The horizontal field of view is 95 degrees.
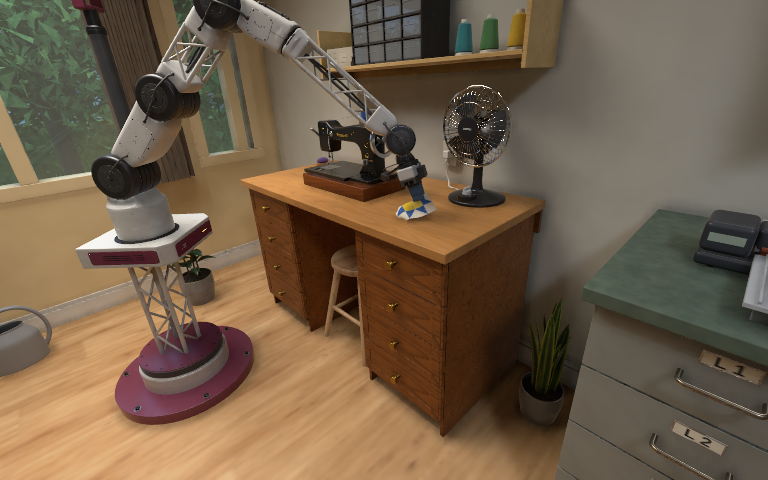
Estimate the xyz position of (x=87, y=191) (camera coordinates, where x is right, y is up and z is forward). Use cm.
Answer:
(-162.8, 26.6, 194.9)

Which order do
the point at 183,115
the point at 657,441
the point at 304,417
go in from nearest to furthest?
the point at 657,441, the point at 183,115, the point at 304,417

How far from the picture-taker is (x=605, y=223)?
46.49 inches

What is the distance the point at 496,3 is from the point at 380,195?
77.4 centimetres

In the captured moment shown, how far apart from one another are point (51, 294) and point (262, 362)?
1.325m

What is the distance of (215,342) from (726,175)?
1873 mm

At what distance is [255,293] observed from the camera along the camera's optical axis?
7.341 ft

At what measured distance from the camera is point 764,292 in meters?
0.578

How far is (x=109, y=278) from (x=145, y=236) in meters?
1.189

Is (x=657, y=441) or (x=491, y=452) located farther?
(x=491, y=452)

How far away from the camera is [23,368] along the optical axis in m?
1.695

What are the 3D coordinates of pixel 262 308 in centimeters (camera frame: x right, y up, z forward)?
(-71.3, -40.2, 208.2)

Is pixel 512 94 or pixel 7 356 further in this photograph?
pixel 7 356

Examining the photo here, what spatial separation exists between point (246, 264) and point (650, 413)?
2.460m

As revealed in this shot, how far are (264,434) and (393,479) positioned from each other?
0.509 m

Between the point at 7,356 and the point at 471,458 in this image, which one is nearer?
the point at 471,458

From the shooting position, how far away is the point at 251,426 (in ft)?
4.454

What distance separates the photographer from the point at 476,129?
1.161 metres

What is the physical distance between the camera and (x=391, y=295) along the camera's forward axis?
3.971 feet

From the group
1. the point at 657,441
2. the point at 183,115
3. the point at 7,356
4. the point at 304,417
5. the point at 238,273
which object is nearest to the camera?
the point at 657,441

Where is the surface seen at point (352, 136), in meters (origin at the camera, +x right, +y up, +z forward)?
(-0.126, 0.415, 1.424)

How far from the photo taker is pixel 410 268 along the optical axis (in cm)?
109.4

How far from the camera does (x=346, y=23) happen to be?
1.755 metres
